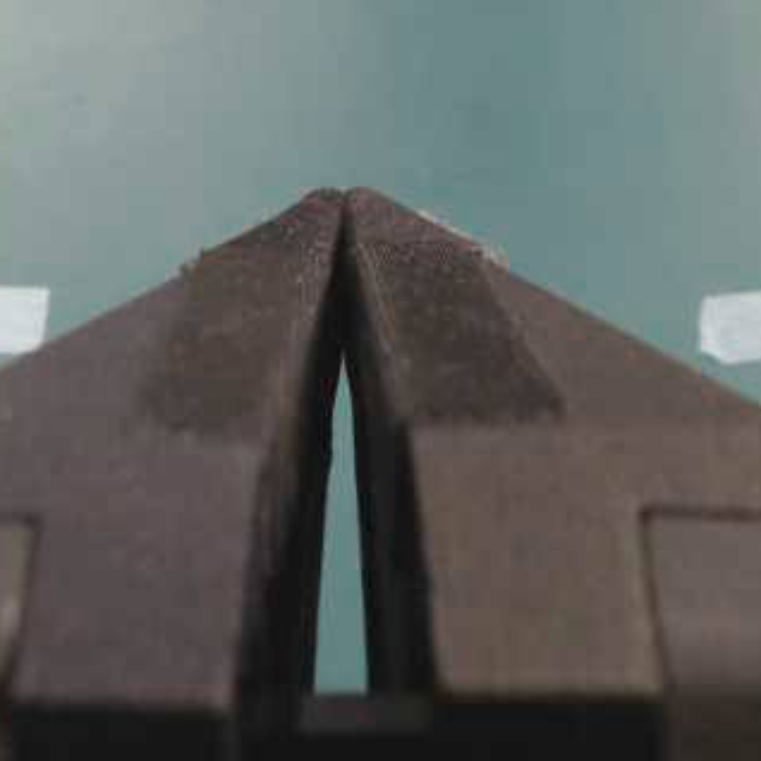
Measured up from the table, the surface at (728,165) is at 0 millimeters.
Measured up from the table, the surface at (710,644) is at 206 millimeters.
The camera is 262 millimeters above the table.
